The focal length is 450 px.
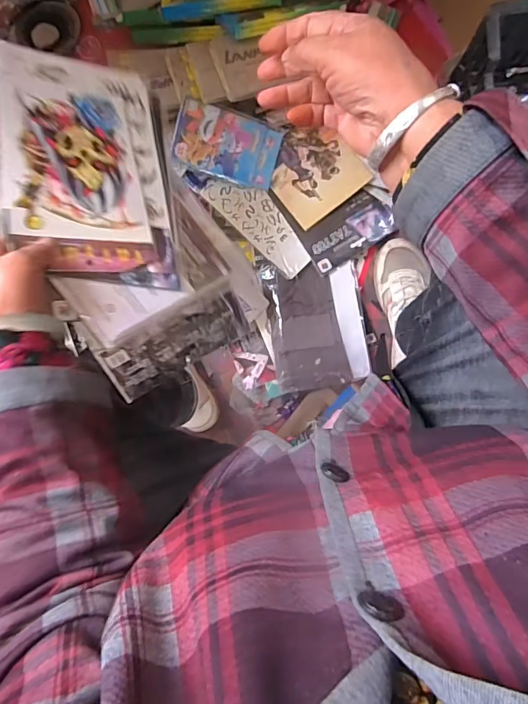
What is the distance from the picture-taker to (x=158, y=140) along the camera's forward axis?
530mm

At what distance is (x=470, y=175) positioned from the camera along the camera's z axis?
0.257 m

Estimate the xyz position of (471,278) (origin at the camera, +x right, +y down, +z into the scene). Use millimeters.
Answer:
(127, -45, 281)

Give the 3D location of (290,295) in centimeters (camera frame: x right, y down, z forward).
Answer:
(4.4, -9.5, 75.9)

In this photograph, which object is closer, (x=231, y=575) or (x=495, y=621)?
(x=495, y=621)

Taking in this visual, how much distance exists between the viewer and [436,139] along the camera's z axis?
262mm

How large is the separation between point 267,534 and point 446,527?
88 millimetres

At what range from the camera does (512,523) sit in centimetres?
20.4

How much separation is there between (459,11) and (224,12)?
13.89 inches

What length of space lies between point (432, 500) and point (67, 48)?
944 millimetres

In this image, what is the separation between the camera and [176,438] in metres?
0.470

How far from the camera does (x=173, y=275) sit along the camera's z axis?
47.1 cm

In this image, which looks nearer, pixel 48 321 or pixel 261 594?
pixel 261 594

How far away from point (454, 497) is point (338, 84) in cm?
25.0

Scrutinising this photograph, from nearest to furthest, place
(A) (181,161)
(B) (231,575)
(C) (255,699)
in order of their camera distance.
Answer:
(C) (255,699)
(B) (231,575)
(A) (181,161)

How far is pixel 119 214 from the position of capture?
18.20 inches

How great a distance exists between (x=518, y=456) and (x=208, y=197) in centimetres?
64.8

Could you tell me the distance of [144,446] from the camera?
1.466ft

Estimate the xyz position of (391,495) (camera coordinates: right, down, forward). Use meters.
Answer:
(0.068, 0.077, 0.246)

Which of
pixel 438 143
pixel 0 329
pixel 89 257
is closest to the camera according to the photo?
pixel 438 143

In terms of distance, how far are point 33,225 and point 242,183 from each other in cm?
42.7

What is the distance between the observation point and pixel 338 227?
0.761 metres

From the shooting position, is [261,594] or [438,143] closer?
[261,594]
